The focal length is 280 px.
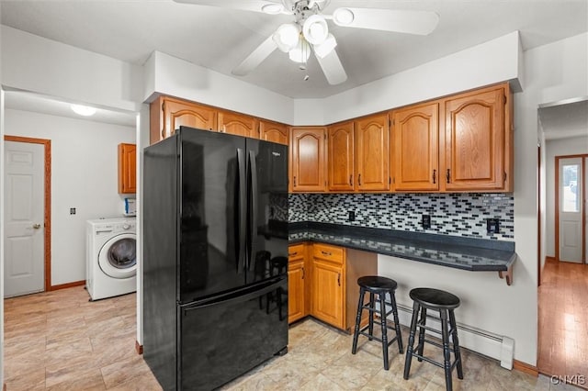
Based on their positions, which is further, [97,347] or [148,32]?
[97,347]

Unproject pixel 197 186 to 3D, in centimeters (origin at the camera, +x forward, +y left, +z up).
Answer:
(176, 62, 6)

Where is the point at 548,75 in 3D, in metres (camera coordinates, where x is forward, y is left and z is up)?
(2.00, -1.83, 0.86)

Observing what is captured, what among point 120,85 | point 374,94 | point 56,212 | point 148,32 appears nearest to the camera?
point 148,32

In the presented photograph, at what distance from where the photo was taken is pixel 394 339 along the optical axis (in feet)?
7.65

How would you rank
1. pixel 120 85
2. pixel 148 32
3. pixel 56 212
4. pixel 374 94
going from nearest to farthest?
pixel 148 32
pixel 120 85
pixel 374 94
pixel 56 212

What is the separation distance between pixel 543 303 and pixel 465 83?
310 cm

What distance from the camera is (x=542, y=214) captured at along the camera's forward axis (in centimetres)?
409

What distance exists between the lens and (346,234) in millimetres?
3158

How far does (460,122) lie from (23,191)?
17.0ft

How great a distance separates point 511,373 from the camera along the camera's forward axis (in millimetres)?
2061

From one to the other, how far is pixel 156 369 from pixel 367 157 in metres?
2.51

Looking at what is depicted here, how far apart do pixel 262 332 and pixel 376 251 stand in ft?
3.67

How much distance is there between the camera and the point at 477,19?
1.76 metres

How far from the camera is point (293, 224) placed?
3.60 metres

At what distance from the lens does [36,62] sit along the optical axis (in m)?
1.93

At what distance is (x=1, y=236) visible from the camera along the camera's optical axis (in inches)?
71.0

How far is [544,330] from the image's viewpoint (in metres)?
2.70

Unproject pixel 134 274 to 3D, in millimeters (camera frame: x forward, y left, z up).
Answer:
(3924, 2250, -1122)

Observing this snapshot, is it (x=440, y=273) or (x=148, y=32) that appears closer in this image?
(x=148, y=32)

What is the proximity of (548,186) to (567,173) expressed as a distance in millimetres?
374

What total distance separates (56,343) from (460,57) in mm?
4247
